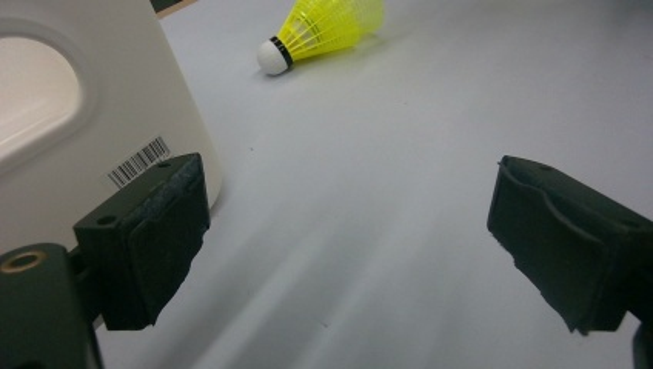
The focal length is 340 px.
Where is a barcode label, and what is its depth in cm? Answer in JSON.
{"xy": [153, 154], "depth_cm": 13.4}
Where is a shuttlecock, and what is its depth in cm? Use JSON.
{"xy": [325, 26], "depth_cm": 27.1}
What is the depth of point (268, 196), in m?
0.19
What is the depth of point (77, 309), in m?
0.05
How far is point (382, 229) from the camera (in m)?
0.16
